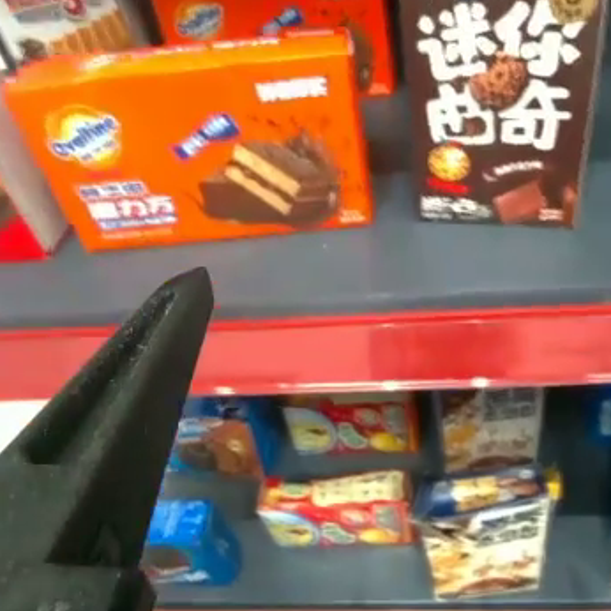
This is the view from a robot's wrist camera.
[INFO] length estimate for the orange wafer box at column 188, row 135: 17.5 cm
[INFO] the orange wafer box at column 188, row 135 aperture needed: 10.3 cm
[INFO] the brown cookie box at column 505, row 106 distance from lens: 28.2 cm
